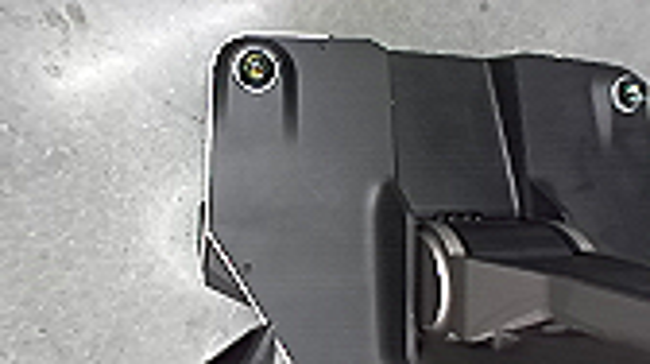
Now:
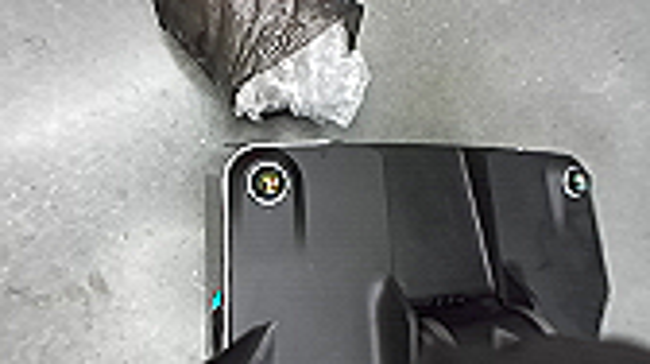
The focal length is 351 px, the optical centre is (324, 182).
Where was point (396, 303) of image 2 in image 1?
[396, 205]
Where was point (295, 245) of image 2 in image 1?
[285, 137]
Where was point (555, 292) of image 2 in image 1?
[595, 217]
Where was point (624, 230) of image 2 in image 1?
out of view
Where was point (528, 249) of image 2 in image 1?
[562, 166]
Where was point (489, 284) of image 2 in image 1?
[513, 204]
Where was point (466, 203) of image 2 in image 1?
[490, 117]
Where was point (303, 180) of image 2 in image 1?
[297, 73]
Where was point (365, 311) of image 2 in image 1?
[360, 213]
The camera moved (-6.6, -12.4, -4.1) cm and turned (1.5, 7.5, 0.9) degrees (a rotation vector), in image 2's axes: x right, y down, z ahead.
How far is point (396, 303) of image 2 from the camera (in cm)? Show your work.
Same point in image 1: (396, 205)
Lens distortion: small
Without the rotation = (396, 205) rotated by (-1.5, -7.5, -0.9) degrees = (350, 213)
Disparity in y = 213 − 303 = -90 px
Pixels from centre = 213 − 182 = 31 px
Depth = (focal length × move down − pixels from centre × move ahead) / disparity = (351 × (-12.4) − 31 × (-4.1)) / (-90) = (-4352.4 − (-127.1)) / (-90) = -4225.3 / (-90) = 46.9 cm
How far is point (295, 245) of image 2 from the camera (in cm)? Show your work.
Same point in image 1: (285, 137)
Lens distortion: small
Without the rotation = (285, 137) rotated by (-1.5, -7.5, -0.9) degrees = (237, 146)
Disparity in y = 146 − 245 = -99 px
Pixels from centre = 146 − 182 = -36 px
Depth = (focal length × move down − pixels from centre × move ahead) / disparity = (351 × (-12.4) − (-36) × (-4.1)) / (-99) = (-4352.4 − 147.6) / (-99) = -4500 / (-99) = 45.5 cm
